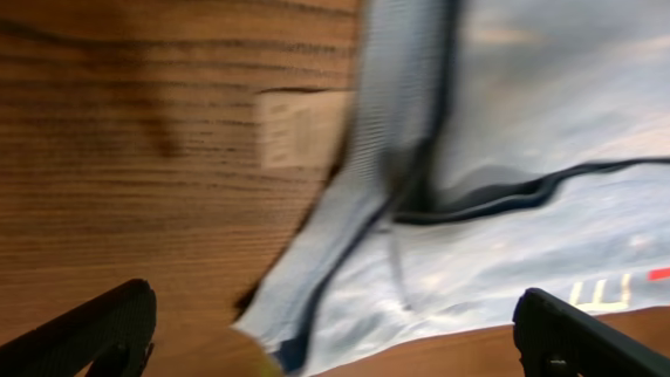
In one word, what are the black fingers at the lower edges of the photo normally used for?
Gripping
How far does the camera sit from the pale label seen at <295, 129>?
By my estimate, the pale label seen at <295, 129> is 10.8 centimeters from the camera.
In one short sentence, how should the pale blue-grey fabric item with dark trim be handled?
It should be lifted gently by a fold so that the fabric does not snag or stretch.
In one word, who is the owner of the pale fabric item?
Unknown
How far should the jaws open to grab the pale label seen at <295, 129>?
The real width of the pale label seen at <295, 129> is roughly 2.5 centimeters.
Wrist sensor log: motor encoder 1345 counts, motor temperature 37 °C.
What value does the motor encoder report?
1345 counts
